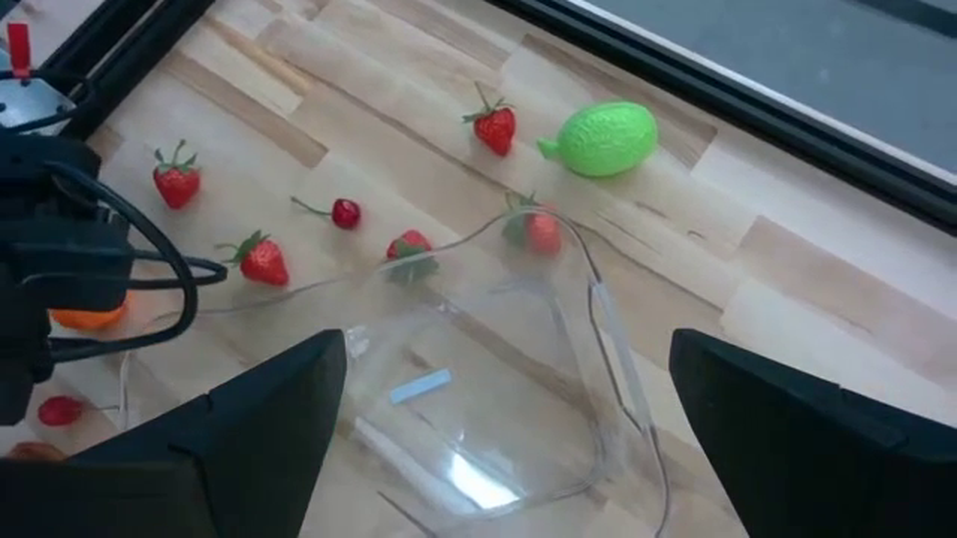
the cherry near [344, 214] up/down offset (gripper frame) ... 34 mm down
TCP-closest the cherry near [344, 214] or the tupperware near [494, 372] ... tupperware
